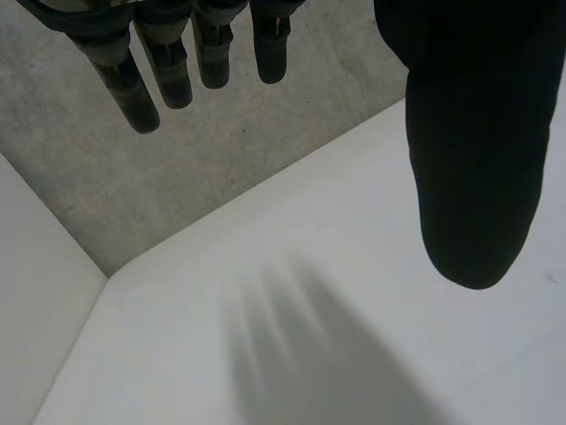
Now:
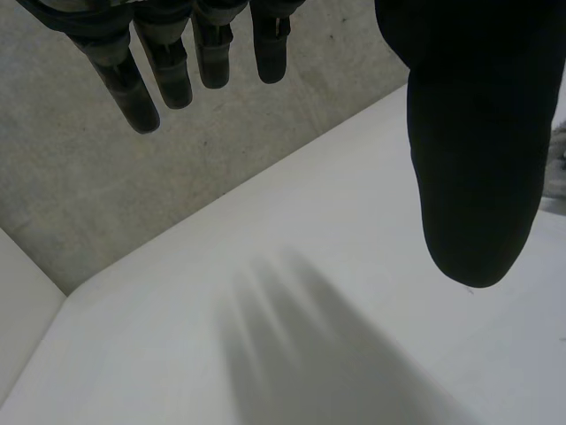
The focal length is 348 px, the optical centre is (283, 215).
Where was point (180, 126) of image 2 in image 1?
[220, 113]
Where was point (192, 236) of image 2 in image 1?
[231, 223]
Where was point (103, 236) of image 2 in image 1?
[143, 221]
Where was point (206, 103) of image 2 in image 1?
[245, 90]
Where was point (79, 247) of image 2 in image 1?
[120, 231]
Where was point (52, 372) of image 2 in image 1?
[102, 348]
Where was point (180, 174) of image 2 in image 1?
[219, 162]
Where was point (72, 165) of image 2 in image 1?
[115, 150]
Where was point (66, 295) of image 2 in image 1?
[108, 277]
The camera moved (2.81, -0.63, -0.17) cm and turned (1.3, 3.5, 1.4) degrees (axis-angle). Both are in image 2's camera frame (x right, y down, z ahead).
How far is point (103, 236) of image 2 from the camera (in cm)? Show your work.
Match in image 1: (143, 221)
Lens distortion: small
With the camera's turn undone = (143, 221) rotated by (-1.3, -3.5, -1.4) degrees = (118, 233)
Parallax in x = 118 - 103 = 15 px
Pixels from centre = 118 - 283 = -165 px
Depth = (focal length * move right - pixels from centre * move ahead) / parallax = (348 * 2.81 - (-165) * (-0.17)) / 15 = (977.88 - 28.05) / 15 = 949.83 / 15 = 63.3 cm
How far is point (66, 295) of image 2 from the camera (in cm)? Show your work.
Match in image 1: (108, 277)
Lens distortion: small
With the camera's turn undone = (108, 277) rotated by (-1.3, -3.5, -1.4) degrees = (81, 292)
Parallax in x = 81 - 66 = 15 px
Pixels from centre = 81 - 283 = -202 px
Depth = (focal length * move right - pixels from centre * move ahead) / parallax = (348 * 2.81 - (-202) * (-0.17)) / 15 = (977.88 - 34.34) / 15 = 943.54 / 15 = 62.9 cm
